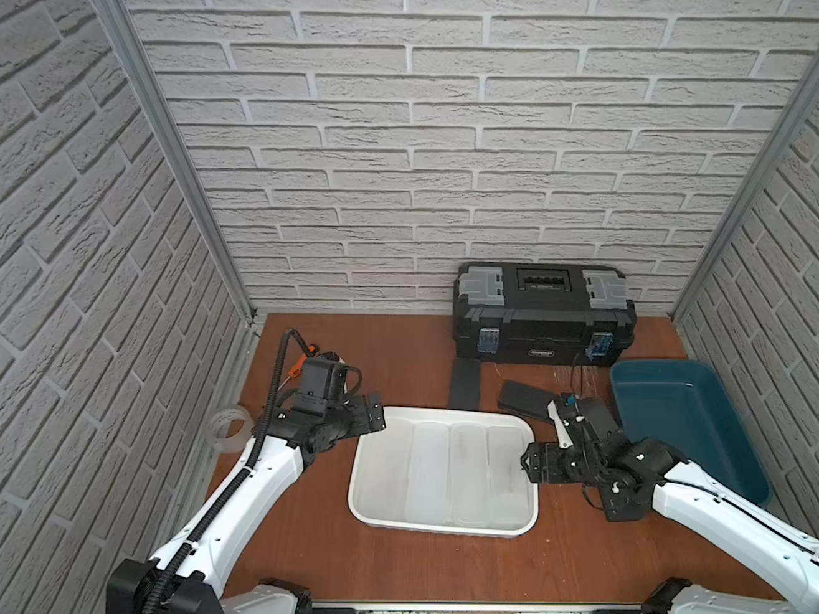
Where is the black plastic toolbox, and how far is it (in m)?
(505, 312), 0.998 m
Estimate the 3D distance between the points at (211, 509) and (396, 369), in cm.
67.5
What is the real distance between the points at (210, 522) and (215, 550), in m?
0.03
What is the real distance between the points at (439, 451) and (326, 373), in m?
0.39
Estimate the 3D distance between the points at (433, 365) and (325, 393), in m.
0.51
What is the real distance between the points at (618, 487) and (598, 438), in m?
0.07
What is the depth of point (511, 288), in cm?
104.4
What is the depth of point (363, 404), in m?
0.74
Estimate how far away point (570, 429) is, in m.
0.65
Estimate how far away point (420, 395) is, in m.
1.07
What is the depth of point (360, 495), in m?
0.87
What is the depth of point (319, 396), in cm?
62.5
